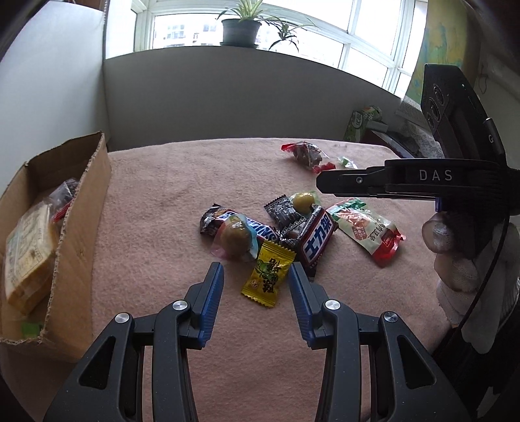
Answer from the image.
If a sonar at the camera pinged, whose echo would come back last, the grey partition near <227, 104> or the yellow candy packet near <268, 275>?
The grey partition
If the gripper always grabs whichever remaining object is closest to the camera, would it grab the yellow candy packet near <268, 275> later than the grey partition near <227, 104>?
No
